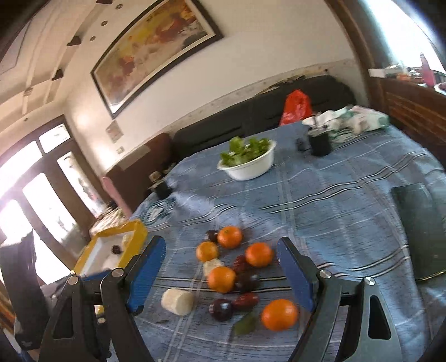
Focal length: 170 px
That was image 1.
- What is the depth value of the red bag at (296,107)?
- Approximately 35.1 inches.
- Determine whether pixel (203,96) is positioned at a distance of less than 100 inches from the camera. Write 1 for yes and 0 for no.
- 1
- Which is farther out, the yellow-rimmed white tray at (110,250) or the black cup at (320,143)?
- The yellow-rimmed white tray.
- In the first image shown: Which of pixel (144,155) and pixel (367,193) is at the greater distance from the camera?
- Pixel (144,155).
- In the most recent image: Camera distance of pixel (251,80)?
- Approximately 55.1 inches.
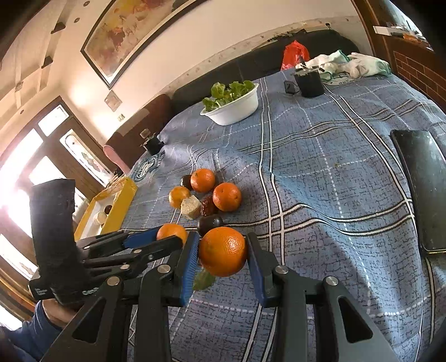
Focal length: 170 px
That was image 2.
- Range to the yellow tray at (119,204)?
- Approximately 13.9 inches.
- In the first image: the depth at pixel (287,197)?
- Approximately 11.9 inches.
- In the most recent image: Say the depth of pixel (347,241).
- Approximately 3.9 inches.
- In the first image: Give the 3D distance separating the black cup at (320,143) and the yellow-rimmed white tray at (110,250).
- Approximately 25.1 inches.
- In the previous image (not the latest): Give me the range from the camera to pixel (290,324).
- Approximately 4.6 inches.
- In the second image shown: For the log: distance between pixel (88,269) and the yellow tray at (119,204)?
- Approximately 11.1 inches.
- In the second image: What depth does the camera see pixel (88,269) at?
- Approximately 4.0 inches.
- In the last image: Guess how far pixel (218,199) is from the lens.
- Approximately 7.7 inches.
